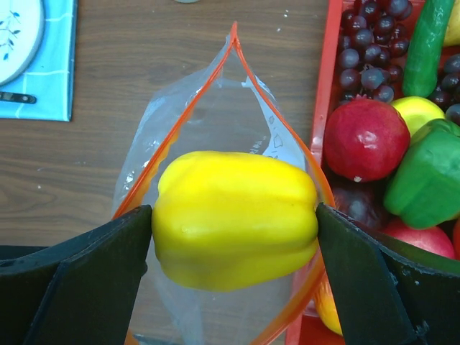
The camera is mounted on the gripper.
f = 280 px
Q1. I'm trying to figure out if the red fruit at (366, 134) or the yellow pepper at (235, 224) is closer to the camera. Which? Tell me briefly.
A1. I'd say the yellow pepper.

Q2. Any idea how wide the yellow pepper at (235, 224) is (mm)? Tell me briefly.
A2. I'd say 76 mm.

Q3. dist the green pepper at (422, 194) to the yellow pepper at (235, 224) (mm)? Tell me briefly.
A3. Straight line: 189 mm.

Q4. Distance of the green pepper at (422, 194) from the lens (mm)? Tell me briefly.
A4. It's about 230 mm away.

